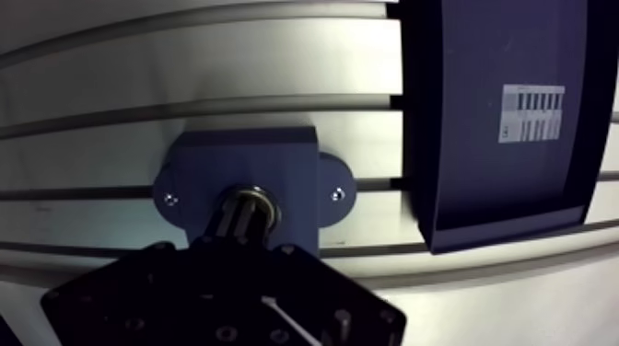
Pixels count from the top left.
What is the Euclidean distance between point (474, 251) and point (29, 76)?
a: 32.8 cm
b: 19.4 cm

a

I want to know how far point (22, 283) is from point (440, 271).
a: 35.0 cm
b: 72.2 cm

a

Please tell me the depth of point (391, 216) as seen from the camera.
a: 21.7 cm
b: 10.4 cm
c: 45.3 cm
d: 94.8 cm

a

